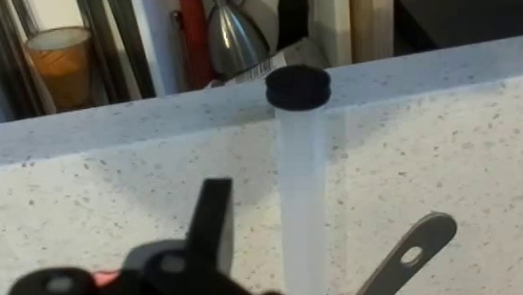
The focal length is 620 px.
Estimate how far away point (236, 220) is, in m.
0.315
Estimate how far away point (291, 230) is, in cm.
32.5
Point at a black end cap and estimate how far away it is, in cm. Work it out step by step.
Position in the image: (299, 83)
Edges: (267, 87), (330, 87)
Apparent size = 330 − 267 = 63 px
Real size ≈ 2.7 cm
Distance from the camera = focal length × real size / apparent size = 620 × 2.7 / 63 = 26.6 cm
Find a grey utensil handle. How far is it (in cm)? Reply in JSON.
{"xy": [431, 235], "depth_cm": 34.3}
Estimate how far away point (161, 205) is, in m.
0.301
